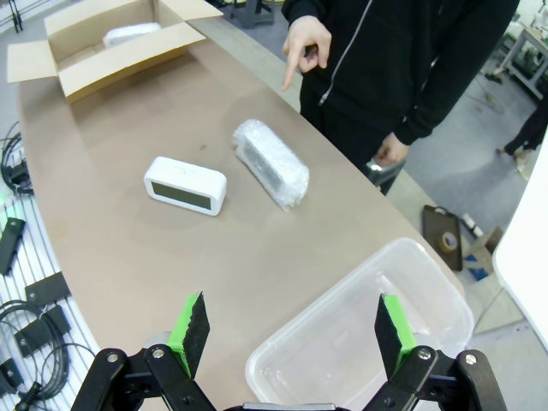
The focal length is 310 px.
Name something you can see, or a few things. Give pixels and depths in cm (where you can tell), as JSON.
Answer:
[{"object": "clear tub", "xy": [402, 274]}, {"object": "bare white clock", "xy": [186, 184], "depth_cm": 48.7}]

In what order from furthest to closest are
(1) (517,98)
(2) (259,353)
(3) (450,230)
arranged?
(1) (517,98) > (3) (450,230) > (2) (259,353)

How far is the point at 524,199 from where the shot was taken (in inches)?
28.72

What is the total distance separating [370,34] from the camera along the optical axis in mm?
564

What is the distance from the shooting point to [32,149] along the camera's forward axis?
55.6cm

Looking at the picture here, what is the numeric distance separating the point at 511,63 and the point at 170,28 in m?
4.92

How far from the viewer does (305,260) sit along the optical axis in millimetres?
531

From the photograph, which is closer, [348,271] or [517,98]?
[348,271]

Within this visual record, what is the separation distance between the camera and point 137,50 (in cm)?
59.0

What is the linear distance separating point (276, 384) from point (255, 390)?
9.8 cm

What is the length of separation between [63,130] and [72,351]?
492mm

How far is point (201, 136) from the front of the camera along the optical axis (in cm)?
62.9

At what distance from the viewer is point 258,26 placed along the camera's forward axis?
2.46 metres

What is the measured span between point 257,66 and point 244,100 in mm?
1659

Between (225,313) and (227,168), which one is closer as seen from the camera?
(225,313)

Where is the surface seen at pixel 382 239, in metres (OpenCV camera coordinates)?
(0.207, 0.054, 0.574)

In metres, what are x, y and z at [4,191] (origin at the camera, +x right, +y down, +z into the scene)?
(-0.756, -0.056, 0.635)

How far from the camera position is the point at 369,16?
0.54 meters
